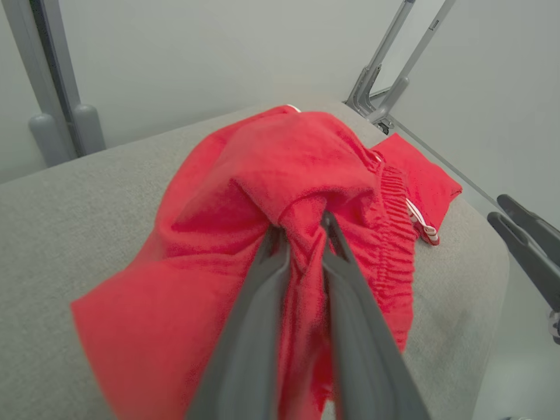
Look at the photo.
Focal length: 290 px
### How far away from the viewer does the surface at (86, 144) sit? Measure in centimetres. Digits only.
57.9

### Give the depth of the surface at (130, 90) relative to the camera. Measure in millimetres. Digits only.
560

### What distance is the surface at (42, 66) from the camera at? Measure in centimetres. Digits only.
44.1

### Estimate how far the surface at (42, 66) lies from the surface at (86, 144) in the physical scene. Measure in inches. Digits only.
6.5

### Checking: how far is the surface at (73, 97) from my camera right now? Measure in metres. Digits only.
0.509

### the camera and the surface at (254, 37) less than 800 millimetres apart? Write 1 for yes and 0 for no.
1

